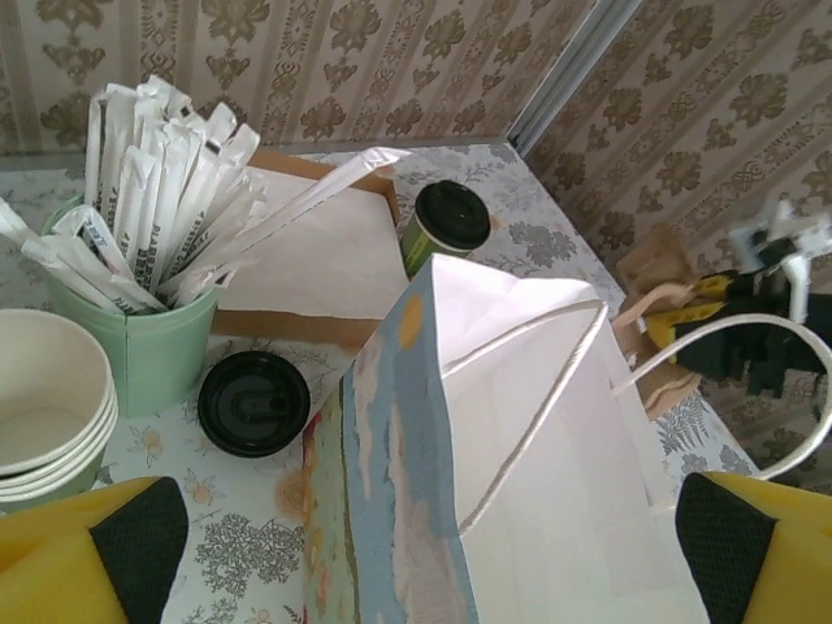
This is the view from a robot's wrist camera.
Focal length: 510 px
Prompt: Grasp planning: width of the black lid seen at [252, 408]?
(A) 0.149 m (B) 0.034 m (C) 0.091 m (D) 0.056 m
Response: C

Prompt: how far the bag seen at [527, 532] from the black lid seen at [252, 408]
(A) 0.138 m (B) 0.246 m
Response: B

